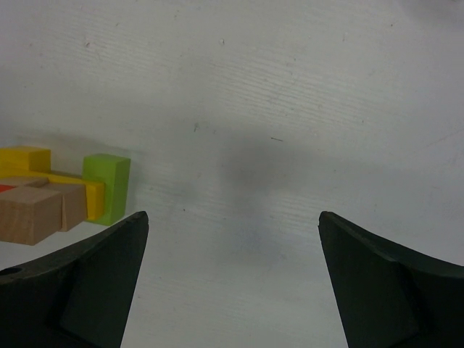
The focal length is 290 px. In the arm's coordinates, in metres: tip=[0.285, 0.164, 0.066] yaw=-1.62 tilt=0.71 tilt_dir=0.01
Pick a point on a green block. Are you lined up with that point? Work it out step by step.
Green block: at (107, 185)
Going straight down, the gripper lands at: (241, 184)
Gap right in the picture ~ -0.095 m
Gap up in the picture ~ 0.004 m
Picture right, in the arm's axes = (cos(yaw), sin(yaw)) = (cos(-1.62), sin(-1.62)) = (-0.049, -0.999)
Picture up, in the arm's axes = (-sin(yaw), cos(yaw)) = (0.999, -0.049)
Move = gap right * picture right + gap up * picture up = -0.095 * (-0.049, -0.999) + 0.004 * (0.999, -0.049) = (0.009, 0.095) m
New position = tip + move = (0.285, 0.164) + (0.009, 0.095) = (0.294, 0.259) m
Length of the move = sqrt(0.009**2 + 0.095**2) = 0.095 m
Lined up (within 0.02 m)? 0.095 >= 0.02, so no
